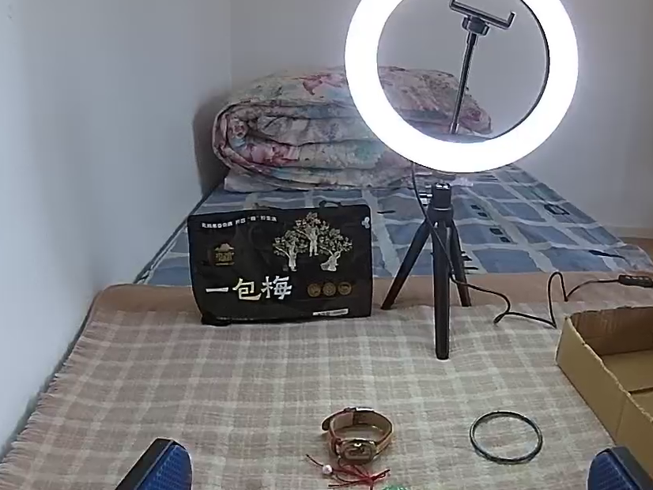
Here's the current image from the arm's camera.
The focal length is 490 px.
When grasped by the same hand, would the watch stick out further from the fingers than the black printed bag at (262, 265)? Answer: no
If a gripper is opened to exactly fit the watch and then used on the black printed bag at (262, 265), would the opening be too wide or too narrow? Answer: too narrow
